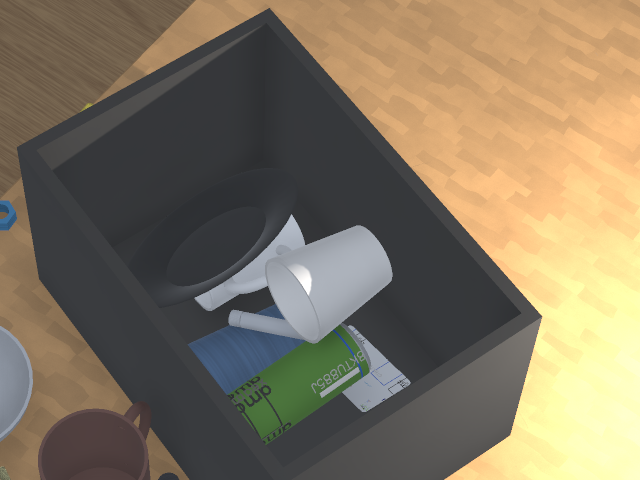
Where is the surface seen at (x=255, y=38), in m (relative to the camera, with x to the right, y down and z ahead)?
(-0.057, -0.178, 1.749)

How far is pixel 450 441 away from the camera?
66.50 inches

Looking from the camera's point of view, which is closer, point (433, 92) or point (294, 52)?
point (294, 52)

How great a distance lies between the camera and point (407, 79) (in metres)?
1.986

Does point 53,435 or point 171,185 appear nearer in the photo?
point 53,435

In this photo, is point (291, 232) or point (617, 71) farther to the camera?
point (617, 71)

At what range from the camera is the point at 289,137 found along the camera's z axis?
183.6cm

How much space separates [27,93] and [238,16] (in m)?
1.018

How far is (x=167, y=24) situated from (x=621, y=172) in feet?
4.135

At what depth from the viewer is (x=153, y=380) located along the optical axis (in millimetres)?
1676

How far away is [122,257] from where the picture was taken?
6.112 feet

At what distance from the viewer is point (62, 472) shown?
1720 mm

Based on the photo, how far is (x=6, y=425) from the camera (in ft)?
5.748

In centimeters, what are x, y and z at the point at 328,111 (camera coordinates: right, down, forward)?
(0.7, -11.2, 172.4)

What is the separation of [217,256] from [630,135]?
0.468m

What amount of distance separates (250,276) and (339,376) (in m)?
0.183

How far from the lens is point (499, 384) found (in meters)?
1.657
